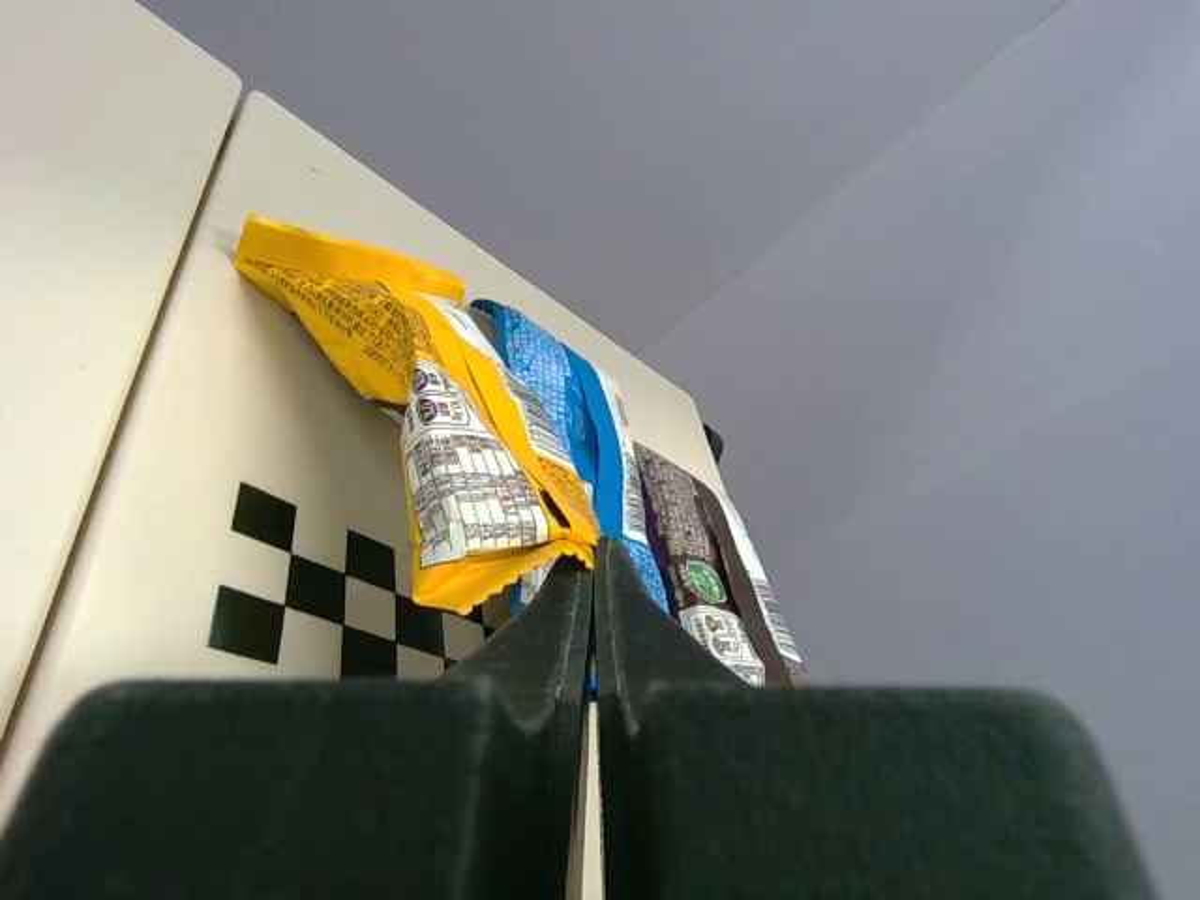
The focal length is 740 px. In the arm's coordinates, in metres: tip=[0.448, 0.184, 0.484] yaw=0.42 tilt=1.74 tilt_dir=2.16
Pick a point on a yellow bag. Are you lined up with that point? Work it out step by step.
Yellow bag: at (422, 441)
Where the gripper would land if it went straight down: (479, 640)
Gap right in the image ~ -0.041 m
Gap up in the image ~ 0.001 m
Image right, in the arm's axes = (cos(yaw), sin(yaw)) = (cos(0.42), sin(0.42)) = (0.913, 0.408)
Image up, in the arm's axes = (-sin(yaw), cos(yaw)) = (-0.408, 0.913)
Move = gap right * image right + gap up * image up = -0.041 * (0.913, 0.408) + 0.001 * (-0.408, 0.913) = (-0.038, -0.016) m
New position = tip + move = (0.448, 0.184) + (-0.038, -0.016) = (0.410, 0.168) m
Distance to move = sqrt((-0.038)**2 + (-0.016)**2) = 0.041 m
Lined up (within 0.02 m)? 0.041 >= 0.02, so no
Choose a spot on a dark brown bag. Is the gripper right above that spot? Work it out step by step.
Dark brown bag: at (704, 563)
Where the gripper would land if it went straight down: (479, 640)
Gap right in the image ~ 0.069 m
Gap up in the image ~ 0.063 m
Image right, in the arm's axes = (cos(yaw), sin(yaw)) = (cos(0.42), sin(0.42)) = (0.913, 0.408)
Image up, in the arm's axes = (-sin(yaw), cos(yaw)) = (-0.408, 0.913)
Move = gap right * image right + gap up * image up = 0.069 * (0.913, 0.408) + 0.063 * (-0.408, 0.913) = (0.037, 0.086) m
New position = tip + move = (0.448, 0.184) + (0.037, 0.086) = (0.485, 0.270) m
Distance to move = sqrt(0.037**2 + 0.086**2) = 0.094 m
Lined up (within 0.02 m)? 0.094 >= 0.02, so no
